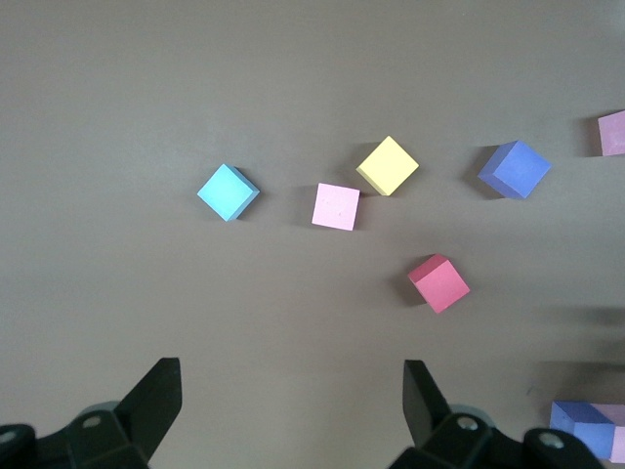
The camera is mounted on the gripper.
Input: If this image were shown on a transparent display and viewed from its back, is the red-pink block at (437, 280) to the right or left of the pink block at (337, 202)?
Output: left
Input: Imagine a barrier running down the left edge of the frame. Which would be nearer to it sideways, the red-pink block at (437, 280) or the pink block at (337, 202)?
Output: the pink block
